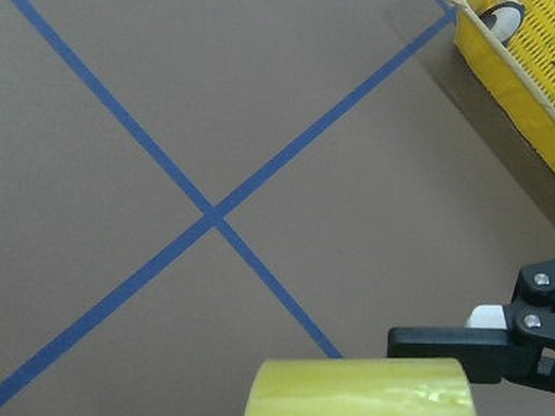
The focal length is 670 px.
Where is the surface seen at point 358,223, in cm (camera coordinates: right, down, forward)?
(6.6, 1.3, 54.4)

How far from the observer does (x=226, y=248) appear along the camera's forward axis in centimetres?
47.4

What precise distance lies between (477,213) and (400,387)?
1.604ft

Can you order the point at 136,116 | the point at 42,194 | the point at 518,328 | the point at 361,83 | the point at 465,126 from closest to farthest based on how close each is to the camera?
the point at 518,328 < the point at 42,194 < the point at 136,116 < the point at 361,83 < the point at 465,126

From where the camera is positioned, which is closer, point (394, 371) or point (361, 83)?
point (394, 371)

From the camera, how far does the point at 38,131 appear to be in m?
0.439

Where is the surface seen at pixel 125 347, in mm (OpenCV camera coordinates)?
(-93, 85, 411)

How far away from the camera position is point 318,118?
56.6cm

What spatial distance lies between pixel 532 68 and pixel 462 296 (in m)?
0.327

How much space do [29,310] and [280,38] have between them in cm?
31.2

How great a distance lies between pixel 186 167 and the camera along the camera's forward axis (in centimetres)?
48.3

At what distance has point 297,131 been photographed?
1.801 ft

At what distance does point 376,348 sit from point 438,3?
39.5cm

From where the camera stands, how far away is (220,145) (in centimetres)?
50.6

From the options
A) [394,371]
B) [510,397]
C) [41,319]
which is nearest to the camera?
[394,371]

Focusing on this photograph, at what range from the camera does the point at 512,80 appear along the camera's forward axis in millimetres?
659

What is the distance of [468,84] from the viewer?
68.9 centimetres

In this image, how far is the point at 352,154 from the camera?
1.870ft

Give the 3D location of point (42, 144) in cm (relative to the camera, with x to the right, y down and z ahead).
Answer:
(-14.9, -4.0, 43.7)

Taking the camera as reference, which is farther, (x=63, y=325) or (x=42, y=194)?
(x=42, y=194)

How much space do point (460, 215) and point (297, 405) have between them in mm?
485

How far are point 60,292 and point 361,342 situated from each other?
0.728 ft

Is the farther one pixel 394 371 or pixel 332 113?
pixel 332 113
